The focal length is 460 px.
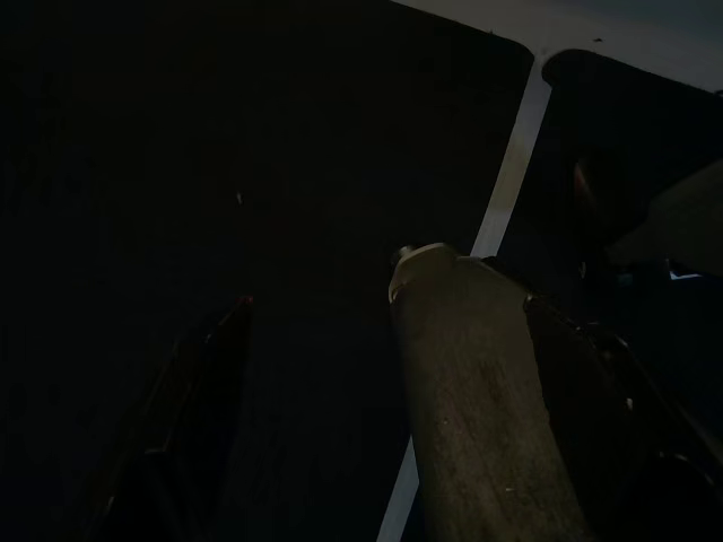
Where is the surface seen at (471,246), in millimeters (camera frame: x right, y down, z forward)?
(128, -28, 557)

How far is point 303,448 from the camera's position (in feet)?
1.457

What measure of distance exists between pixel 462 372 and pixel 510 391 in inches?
0.54

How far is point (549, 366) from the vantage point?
3.68 inches

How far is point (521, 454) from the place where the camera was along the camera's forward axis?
0.097 meters

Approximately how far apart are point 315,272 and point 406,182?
6.10 inches

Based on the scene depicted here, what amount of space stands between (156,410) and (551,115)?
610mm

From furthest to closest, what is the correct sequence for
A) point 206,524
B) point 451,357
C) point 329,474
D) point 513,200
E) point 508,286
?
point 513,200, point 329,474, point 508,286, point 451,357, point 206,524

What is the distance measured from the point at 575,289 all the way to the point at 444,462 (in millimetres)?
514

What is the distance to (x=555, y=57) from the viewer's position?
57.8 cm

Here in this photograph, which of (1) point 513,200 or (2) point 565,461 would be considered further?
(1) point 513,200

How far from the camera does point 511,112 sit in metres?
0.573

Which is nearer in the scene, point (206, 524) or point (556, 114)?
point (206, 524)

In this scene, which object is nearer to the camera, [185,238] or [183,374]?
[183,374]

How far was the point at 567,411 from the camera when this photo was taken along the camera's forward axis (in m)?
0.086

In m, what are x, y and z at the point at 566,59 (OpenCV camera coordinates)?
(0.255, -0.267, 0.579)

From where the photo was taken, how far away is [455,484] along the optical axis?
3.76 inches

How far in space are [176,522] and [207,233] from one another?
0.462 meters

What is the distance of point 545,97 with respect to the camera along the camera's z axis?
57.4 centimetres

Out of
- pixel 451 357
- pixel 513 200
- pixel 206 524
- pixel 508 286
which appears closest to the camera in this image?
pixel 206 524

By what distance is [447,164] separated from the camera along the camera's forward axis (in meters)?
0.561

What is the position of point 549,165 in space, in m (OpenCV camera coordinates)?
(0.229, -0.130, 0.570)
